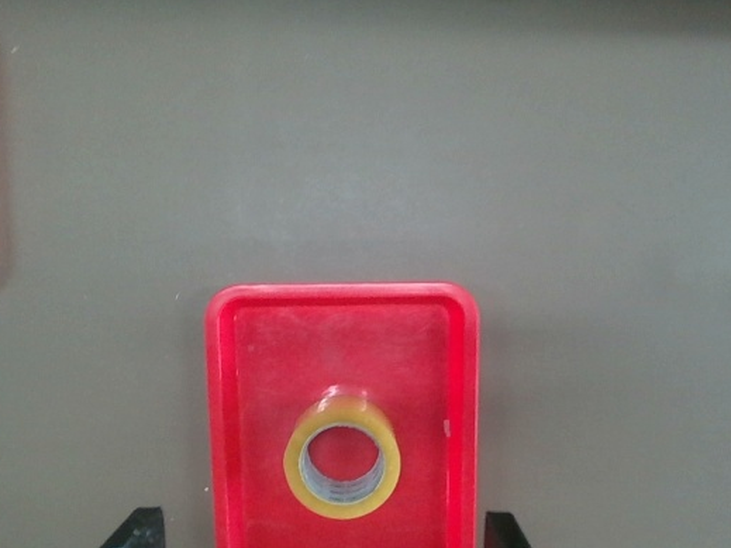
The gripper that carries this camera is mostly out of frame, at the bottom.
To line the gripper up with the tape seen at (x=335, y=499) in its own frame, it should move 1.5 cm to the left and 15.4 cm down.
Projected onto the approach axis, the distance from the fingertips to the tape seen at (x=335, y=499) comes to 35.9 cm.
